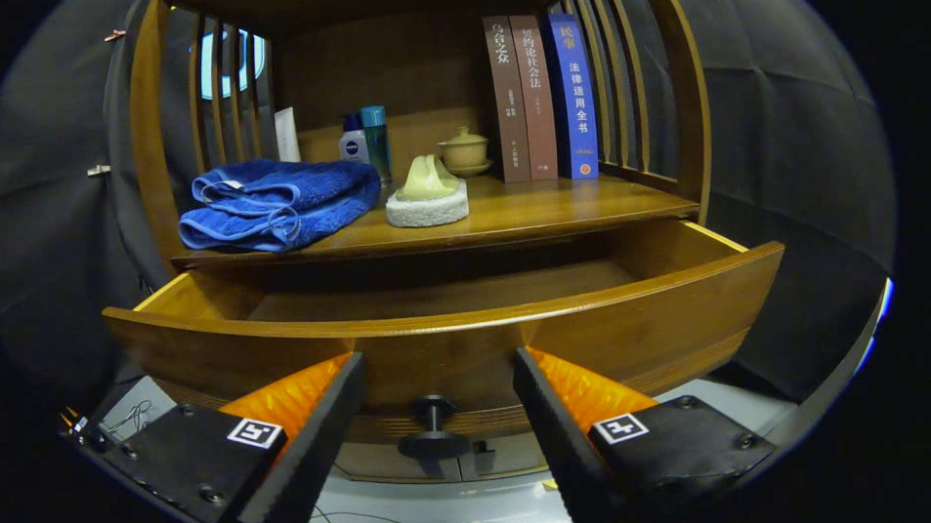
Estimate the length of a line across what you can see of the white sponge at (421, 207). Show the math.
True span ≈ 6.9 cm
Edge pixels: (387, 214), (466, 198)
Span in pixels = √((466 − 387)² + (214 − 198)²) = 81 px
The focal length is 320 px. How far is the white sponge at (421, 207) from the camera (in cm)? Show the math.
Distance = focal length × true span / span in pixels = 320 × 6.9 / 81 = 27.3 cm
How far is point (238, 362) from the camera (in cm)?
14.1
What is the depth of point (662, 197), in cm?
26.5
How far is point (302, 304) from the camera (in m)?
0.351
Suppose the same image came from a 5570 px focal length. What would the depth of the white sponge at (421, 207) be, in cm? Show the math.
Distance = focal length × true span / span in pixels = 5570 × 6.9 / 81 = 474.5 cm
